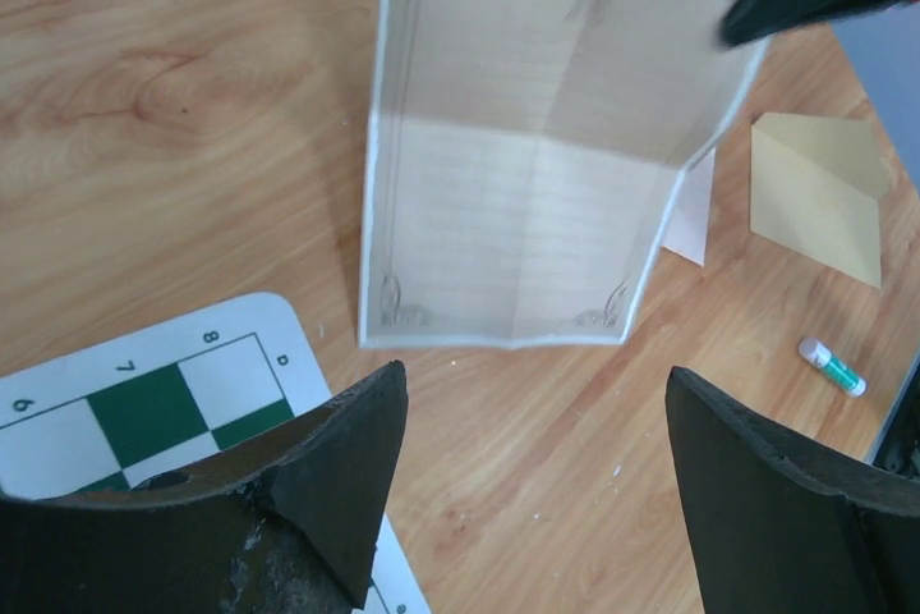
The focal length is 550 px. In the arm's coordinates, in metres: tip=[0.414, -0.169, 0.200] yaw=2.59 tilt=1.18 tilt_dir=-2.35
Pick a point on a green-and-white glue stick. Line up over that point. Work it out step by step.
Green-and-white glue stick: at (815, 352)
Going straight down, the gripper lands at: (376, 410)
Offset right in the picture ≈ 0.391 m
Offset up in the picture ≈ 0.065 m
Picture right, in the arm's axes = (cos(yaw), sin(yaw)) = (cos(2.59), sin(2.59)) = (-0.852, 0.524)
Picture up, in the arm's axes = (-sin(yaw), cos(yaw)) = (-0.524, -0.852)
Move = offset right × picture right + offset up × picture up = 0.391 × (-0.852, 0.524) + 0.065 × (-0.524, -0.852) = (-0.367, 0.150) m
Target = tip + move = (0.414, -0.169) + (-0.367, 0.150) = (0.047, -0.019) m
Length of the move = √((-0.367)² + 0.150²) = 0.396 m
Lined up to begin with (within 0.02 m)? 0.396 ≥ 0.02, so no
